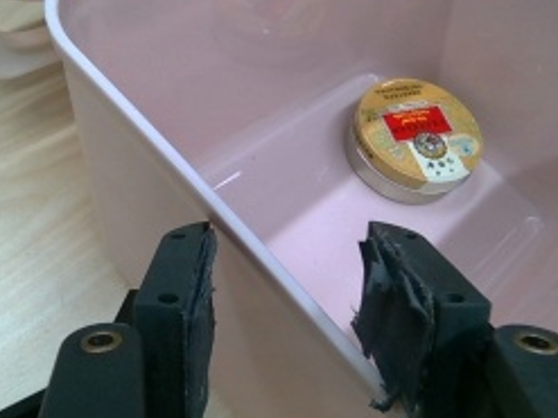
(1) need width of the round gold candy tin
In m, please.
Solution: Around 0.066 m, I'd say.
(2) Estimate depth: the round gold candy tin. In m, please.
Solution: Roughly 0.253 m.
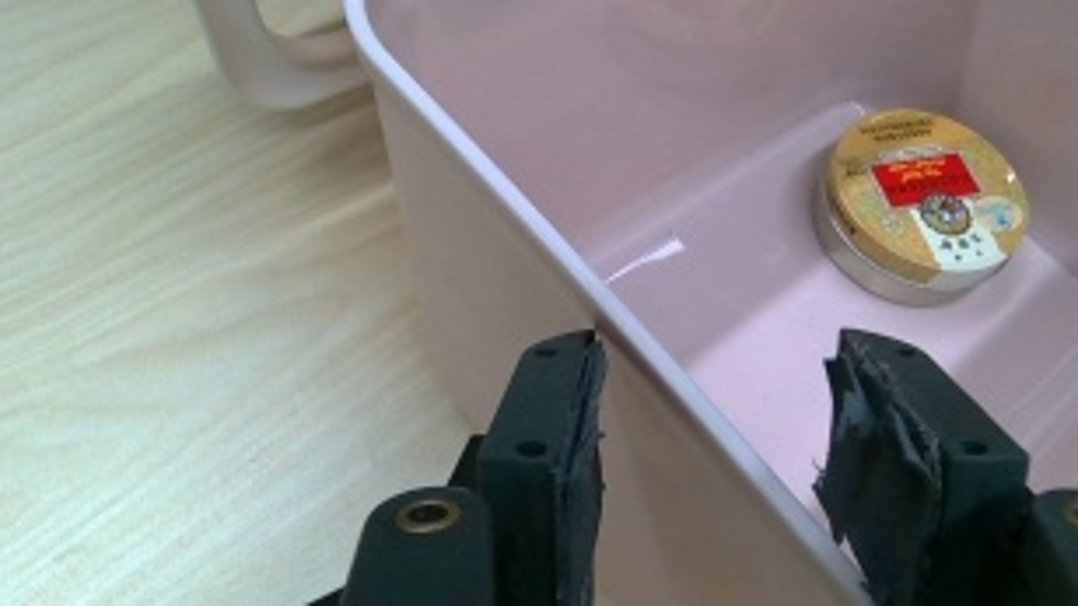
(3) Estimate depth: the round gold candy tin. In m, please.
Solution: Roughly 0.250 m.
